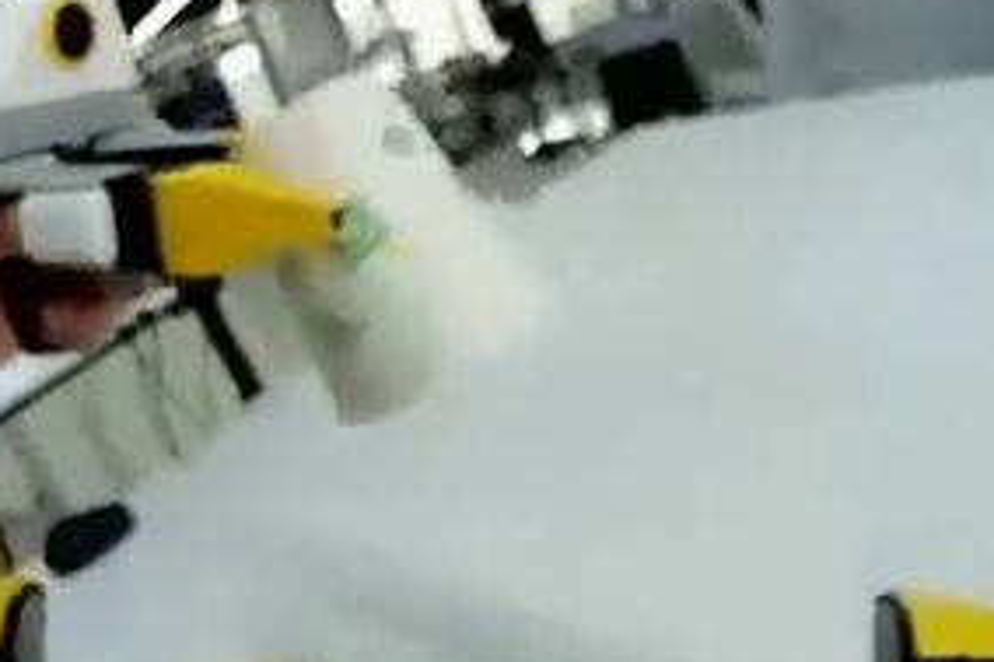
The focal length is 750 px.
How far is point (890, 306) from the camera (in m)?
0.463
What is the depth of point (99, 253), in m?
0.192
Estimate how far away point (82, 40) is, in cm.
23.7
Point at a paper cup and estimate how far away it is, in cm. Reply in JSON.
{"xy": [425, 292], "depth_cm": 18.9}
